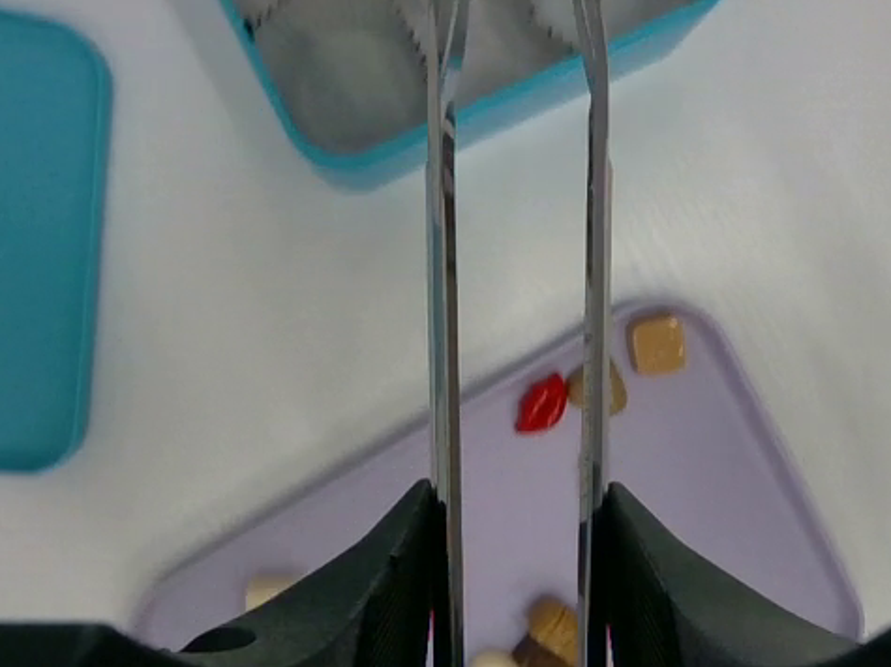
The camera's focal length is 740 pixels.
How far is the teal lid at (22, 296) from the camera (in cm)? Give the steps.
True span: about 18.7 cm
Opposite edges: (22, 14), (22, 471)
Span in the image = 471 - 14 = 457 px
Depth = focal length * true span / span in the image = 740 * 18.7 / 457 = 30.3 cm
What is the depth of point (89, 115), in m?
0.298
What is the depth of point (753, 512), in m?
0.363
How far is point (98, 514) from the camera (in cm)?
32.2
